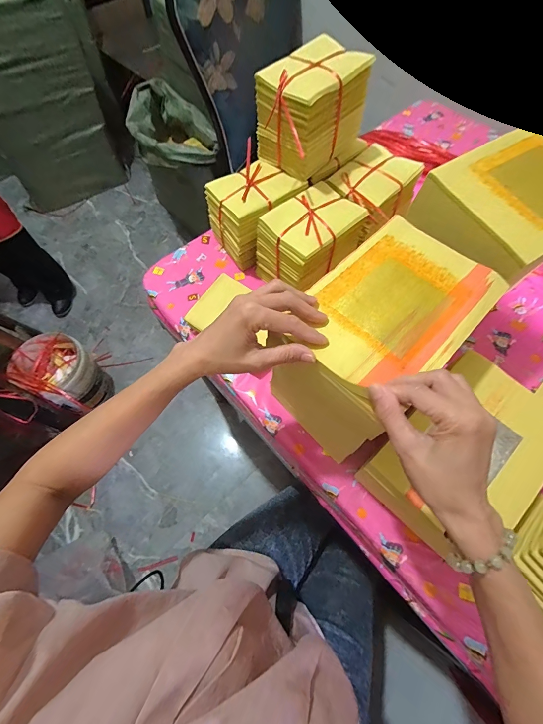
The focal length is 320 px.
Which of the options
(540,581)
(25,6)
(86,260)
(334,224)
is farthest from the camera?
(86,260)

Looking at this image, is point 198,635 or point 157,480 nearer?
point 198,635

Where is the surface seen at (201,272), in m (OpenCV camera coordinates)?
(-0.146, -0.187, 0.660)

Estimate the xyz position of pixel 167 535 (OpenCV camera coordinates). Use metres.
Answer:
(-0.365, 0.608, 1.109)

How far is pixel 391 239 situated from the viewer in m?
0.394

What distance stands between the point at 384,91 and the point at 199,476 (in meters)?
1.481

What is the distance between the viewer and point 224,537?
615 millimetres

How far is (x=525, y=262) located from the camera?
356 millimetres

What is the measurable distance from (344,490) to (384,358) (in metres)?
0.251

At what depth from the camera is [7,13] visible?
1.096 meters

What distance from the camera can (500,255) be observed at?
37.1 centimetres

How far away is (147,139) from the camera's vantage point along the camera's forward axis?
1191mm

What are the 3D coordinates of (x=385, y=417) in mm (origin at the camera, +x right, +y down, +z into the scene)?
(96, 47, 266)

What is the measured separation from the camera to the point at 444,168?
1.294 ft

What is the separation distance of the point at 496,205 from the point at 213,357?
1.258ft

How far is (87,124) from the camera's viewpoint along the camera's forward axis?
1.482 meters

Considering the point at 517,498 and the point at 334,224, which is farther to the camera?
the point at 334,224

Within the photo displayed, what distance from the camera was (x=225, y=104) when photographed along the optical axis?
1.040 meters

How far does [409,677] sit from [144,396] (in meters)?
0.927

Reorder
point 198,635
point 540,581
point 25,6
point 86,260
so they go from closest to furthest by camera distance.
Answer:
point 198,635
point 540,581
point 25,6
point 86,260

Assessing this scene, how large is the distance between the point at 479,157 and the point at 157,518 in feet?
4.238

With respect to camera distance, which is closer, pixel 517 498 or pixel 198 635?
pixel 198 635

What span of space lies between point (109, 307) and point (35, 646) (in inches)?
60.40
